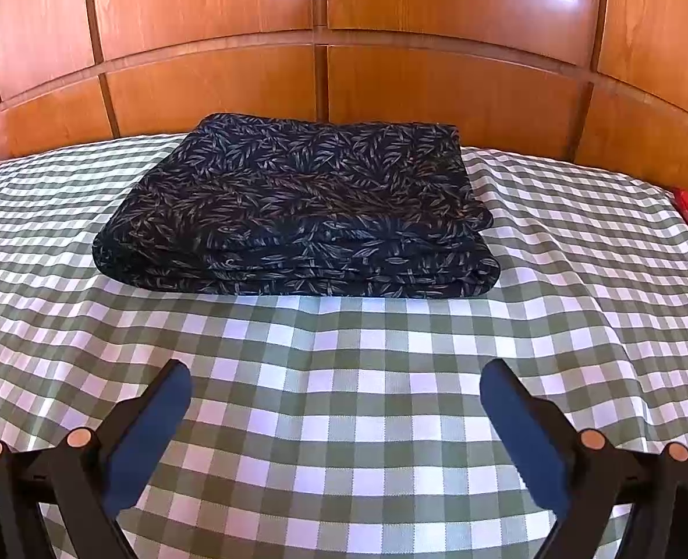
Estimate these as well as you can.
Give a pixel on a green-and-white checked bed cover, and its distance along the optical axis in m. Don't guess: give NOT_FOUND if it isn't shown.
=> (334, 428), 0.18 m
